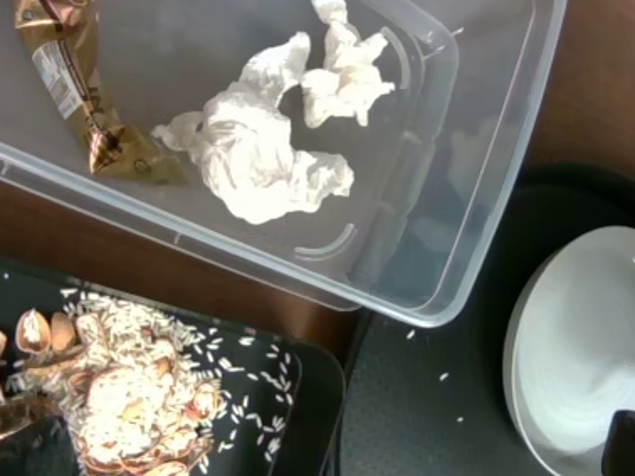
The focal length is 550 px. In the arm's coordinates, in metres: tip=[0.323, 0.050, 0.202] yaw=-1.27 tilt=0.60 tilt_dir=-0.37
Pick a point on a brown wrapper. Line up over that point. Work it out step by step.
Brown wrapper: pixel (57, 24)
Where the gripper would land: (186, 313)
Offset right in the picture: about -0.059 m
Offset up in the picture: about 0.129 m
Picture right, in the arm's axes = (cos(yaw), sin(yaw)) = (cos(-1.27), sin(-1.27)) = (0.296, -0.955)
Picture up, in the arm's axes = (-sin(yaw), cos(yaw)) = (0.955, 0.296)
Move = offset right * picture right + offset up * picture up = -0.059 * (0.296, -0.955) + 0.129 * (0.955, 0.296) = (0.106, 0.095) m
New position = tip + move = (0.323, 0.050) + (0.106, 0.095) = (0.429, 0.145) m
Distance to move = sqrt(0.106^2 + 0.095^2) = 0.142 m
Lined up to begin with (within 0.02 m)? 0.142 >= 0.02, so no
